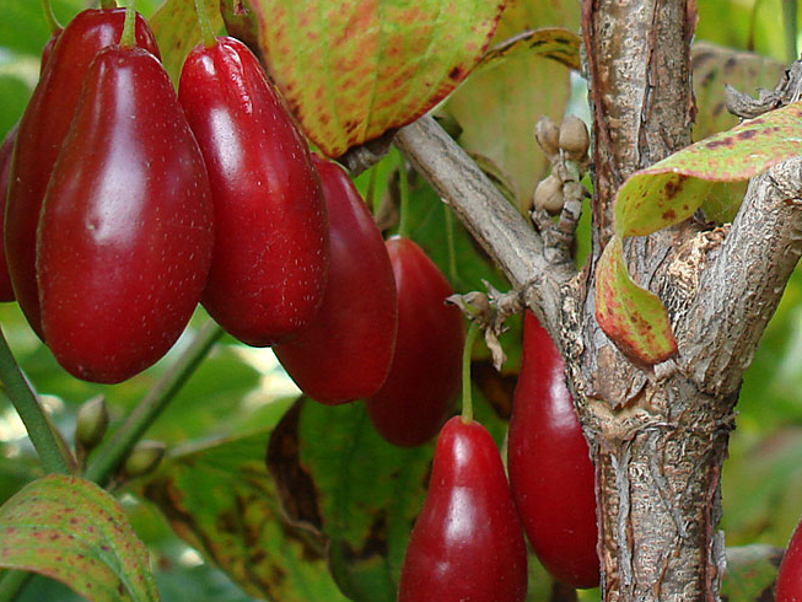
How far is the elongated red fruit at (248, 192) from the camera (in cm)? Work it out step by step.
Edges: (236, 40), (271, 346)
Physical size ≈ 2.5 cm
Size in the image = sqrt((271 - 236)^2 + (346 - 40)^2) = 308 px
Focal length ≈ 2680 px
Depth = focal length * physical size / size in the image = 2680 * 2.5 / 308 = 21.8 cm
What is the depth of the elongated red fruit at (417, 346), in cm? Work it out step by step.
Edges: (418, 246), (395, 445)
Physical size ≈ 1.9 cm
Size in the image = sqrt((418 - 395)^2 + (445 - 246)^2) = 200 px
Depth = focal length * physical size / size in the image = 2680 * 1.9 / 200 = 25.5 cm
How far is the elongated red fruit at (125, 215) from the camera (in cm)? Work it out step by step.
Edges: (117, 46), (115, 385)
Physical size ≈ 2.7 cm
Size in the image = sqrt((117 - 115)^2 + (385 - 46)^2) = 339 px
Depth = focal length * physical size / size in the image = 2680 * 2.7 / 339 = 21.3 cm
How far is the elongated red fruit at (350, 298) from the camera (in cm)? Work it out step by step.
Edges: (347, 172), (303, 394)
Physical size ≈ 2.0 cm
Size in the image = sqrt((347 - 303)^2 + (394 - 172)^2) = 226 px
Depth = focal length * physical size / size in the image = 2680 * 2.0 / 226 = 23.7 cm
